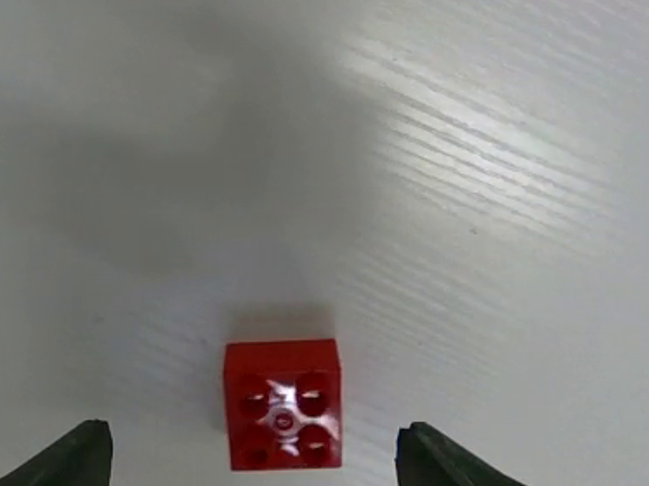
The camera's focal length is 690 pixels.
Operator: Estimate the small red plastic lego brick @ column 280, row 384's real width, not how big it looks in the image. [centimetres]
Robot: 3.0
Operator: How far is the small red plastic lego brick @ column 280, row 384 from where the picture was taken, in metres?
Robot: 0.178
